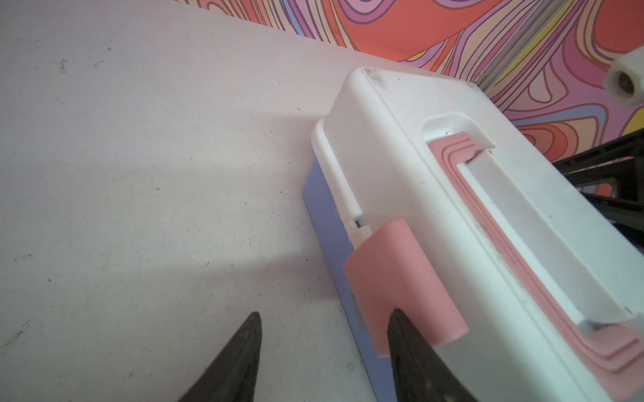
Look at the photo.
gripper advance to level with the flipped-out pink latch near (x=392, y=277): 1.0 cm
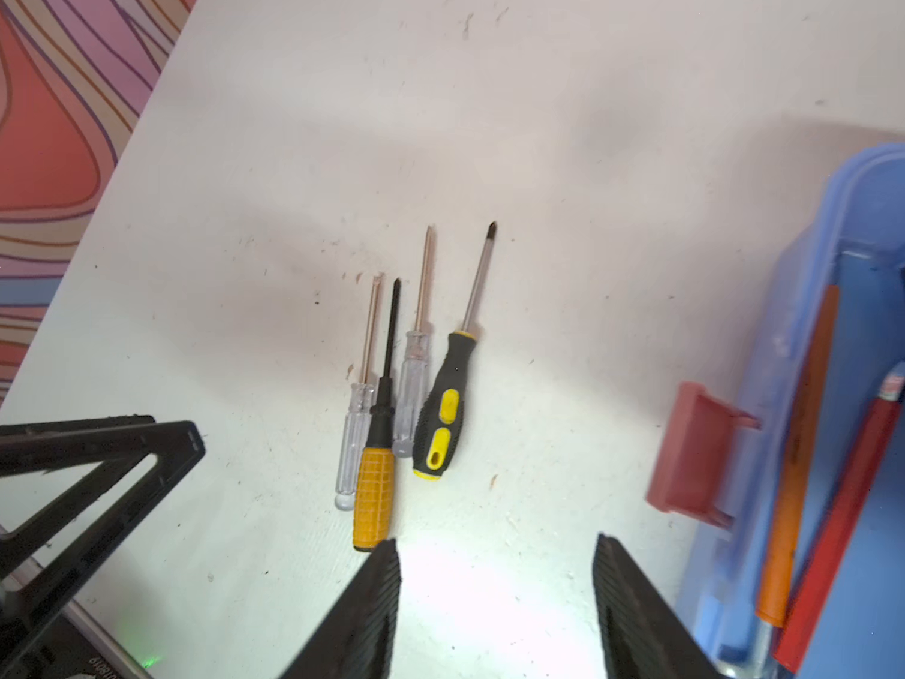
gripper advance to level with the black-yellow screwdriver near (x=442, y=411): 12.8 cm
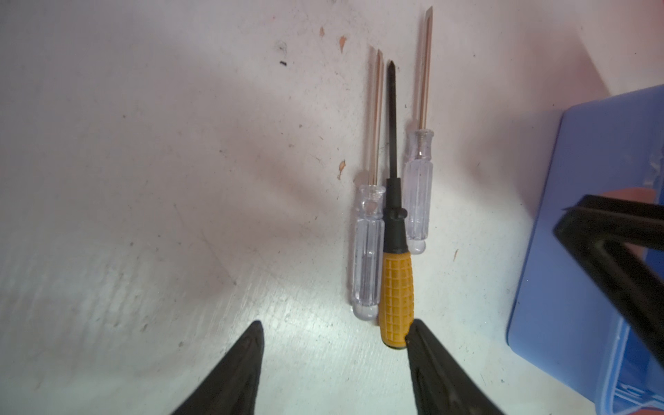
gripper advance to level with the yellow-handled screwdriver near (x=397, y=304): 3.6 cm
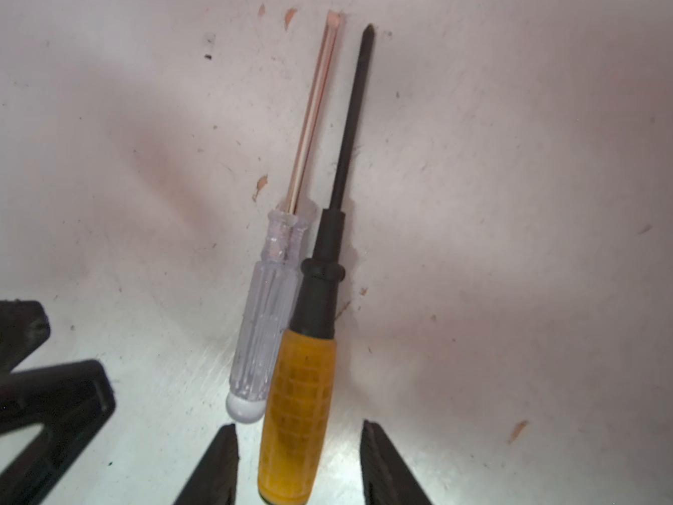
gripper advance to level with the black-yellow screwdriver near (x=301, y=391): 1.8 cm
